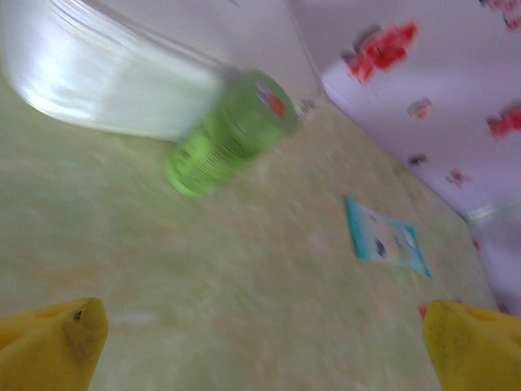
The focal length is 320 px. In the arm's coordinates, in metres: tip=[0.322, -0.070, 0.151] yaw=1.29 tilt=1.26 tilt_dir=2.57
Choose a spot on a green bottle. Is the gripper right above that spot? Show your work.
Green bottle: at (254, 116)
Where the gripper would land: (101, 355)
Gap right in the picture ~ 0.019 m
Gap up in the picture ~ 0.128 m
Picture right, in the arm's axes = (cos(yaw), sin(yaw)) = (cos(1.29), sin(1.29)) = (0.277, 0.961)
Picture up, in the arm's axes = (-sin(yaw), cos(yaw)) = (-0.961, 0.277)
Move = gap right * picture right + gap up * picture up = 0.019 * (0.277, 0.961) + 0.128 * (-0.961, 0.277) = (-0.118, 0.054) m
New position = tip + move = (0.322, -0.070) + (-0.118, 0.054) = (0.204, -0.016) m
Length of the move = sqrt((-0.118)**2 + 0.054**2) = 0.130 m
Lined up (within 0.02 m)? 0.130 >= 0.02, so no
